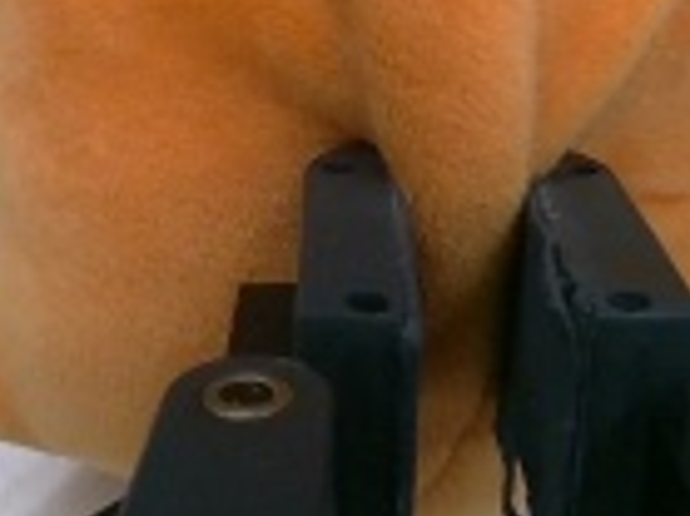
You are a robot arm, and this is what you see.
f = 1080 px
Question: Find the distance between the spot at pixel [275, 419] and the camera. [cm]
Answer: ~7 cm

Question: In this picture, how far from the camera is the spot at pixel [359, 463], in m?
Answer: ~0.08 m

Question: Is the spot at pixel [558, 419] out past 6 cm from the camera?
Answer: Yes

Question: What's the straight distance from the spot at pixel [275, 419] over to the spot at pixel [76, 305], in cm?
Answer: ~5 cm

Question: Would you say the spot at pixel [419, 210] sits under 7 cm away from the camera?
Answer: No

